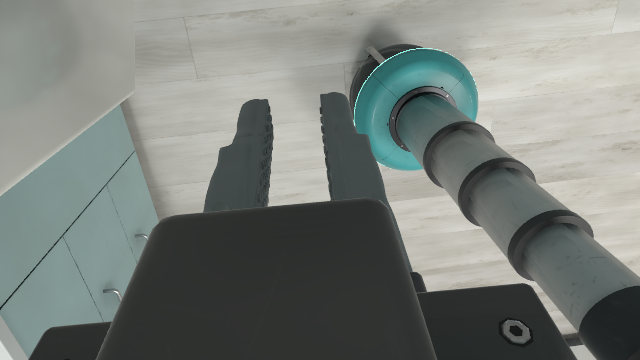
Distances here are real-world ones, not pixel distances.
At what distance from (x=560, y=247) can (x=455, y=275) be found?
4.847 ft

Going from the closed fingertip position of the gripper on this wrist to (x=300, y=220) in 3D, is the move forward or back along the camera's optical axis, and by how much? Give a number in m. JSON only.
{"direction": "back", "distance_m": 0.118}

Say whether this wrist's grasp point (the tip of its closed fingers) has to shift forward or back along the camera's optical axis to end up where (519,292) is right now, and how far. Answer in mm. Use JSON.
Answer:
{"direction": "back", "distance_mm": 103}

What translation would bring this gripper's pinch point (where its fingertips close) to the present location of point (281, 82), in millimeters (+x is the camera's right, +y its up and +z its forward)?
(-128, 322, 1237)

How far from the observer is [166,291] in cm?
4.1

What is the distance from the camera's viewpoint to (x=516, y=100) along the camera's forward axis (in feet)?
4.967

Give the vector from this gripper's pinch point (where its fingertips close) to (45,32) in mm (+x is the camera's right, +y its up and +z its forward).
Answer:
(-166, 67, 85)

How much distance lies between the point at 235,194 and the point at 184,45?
1366 mm

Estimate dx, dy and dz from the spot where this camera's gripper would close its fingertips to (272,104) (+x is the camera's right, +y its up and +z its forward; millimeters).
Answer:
(-164, 249, 1271)

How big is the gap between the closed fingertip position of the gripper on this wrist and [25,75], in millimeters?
185

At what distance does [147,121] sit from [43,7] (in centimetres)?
126.8

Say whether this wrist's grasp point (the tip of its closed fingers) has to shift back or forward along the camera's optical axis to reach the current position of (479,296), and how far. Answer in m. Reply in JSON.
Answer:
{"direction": "back", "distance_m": 0.103}

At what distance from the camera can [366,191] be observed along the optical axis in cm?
10.4

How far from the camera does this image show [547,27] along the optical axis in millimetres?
1398

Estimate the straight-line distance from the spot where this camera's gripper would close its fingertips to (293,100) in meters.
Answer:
1.301

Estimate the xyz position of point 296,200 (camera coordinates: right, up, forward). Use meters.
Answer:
(-0.098, -0.085, 1.630)

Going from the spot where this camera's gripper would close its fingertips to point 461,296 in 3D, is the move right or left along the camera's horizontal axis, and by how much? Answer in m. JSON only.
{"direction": "right", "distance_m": 0.033}

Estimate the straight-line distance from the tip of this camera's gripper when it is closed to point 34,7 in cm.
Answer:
19.3

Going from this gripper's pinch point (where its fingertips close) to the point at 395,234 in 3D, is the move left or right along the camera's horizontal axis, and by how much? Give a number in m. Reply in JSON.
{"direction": "right", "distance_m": 0.019}

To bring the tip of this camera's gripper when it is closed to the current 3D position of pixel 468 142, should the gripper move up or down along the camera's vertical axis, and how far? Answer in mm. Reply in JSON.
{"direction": "up", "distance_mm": 46}
